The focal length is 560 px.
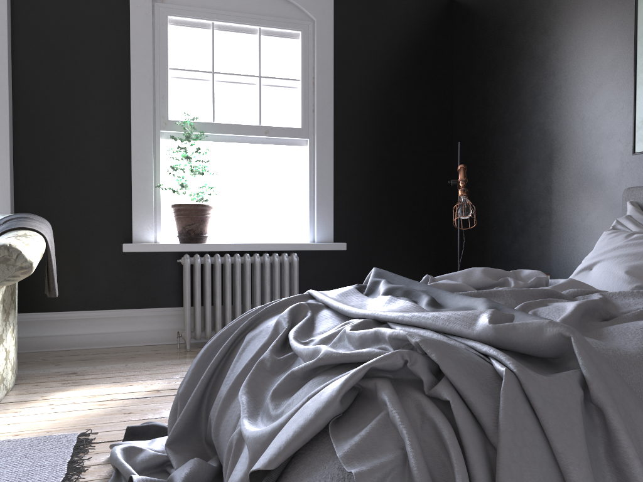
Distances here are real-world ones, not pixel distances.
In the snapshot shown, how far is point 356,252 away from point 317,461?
434cm

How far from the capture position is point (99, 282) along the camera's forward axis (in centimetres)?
486

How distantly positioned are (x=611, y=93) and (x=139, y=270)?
13.2ft

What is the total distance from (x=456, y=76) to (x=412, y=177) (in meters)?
1.17

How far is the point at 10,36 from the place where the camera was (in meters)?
4.56

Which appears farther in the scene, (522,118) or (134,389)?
(522,118)

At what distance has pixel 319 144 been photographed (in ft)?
17.4

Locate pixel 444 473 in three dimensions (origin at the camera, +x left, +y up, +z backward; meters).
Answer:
(-0.26, -0.47, -1.17)

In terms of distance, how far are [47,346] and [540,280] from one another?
397 centimetres

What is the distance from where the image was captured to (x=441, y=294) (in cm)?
238

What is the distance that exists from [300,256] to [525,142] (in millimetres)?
2286

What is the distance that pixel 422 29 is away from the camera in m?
5.76

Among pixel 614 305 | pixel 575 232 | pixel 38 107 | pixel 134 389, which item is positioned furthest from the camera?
pixel 38 107

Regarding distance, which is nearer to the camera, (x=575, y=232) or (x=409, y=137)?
(x=575, y=232)

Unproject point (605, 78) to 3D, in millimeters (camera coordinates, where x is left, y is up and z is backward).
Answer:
(-2029, 1242, -3985)

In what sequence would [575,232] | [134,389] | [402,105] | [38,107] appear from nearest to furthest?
[134,389]
[575,232]
[38,107]
[402,105]

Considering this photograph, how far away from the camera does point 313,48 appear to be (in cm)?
531

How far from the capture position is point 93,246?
4.84m

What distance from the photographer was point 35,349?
4686mm

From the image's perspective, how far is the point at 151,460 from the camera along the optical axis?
7.48 ft

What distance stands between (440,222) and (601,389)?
473cm

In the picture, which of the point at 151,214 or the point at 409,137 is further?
the point at 409,137

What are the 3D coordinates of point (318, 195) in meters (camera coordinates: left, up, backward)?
(0.03, 0.54, -5.32)
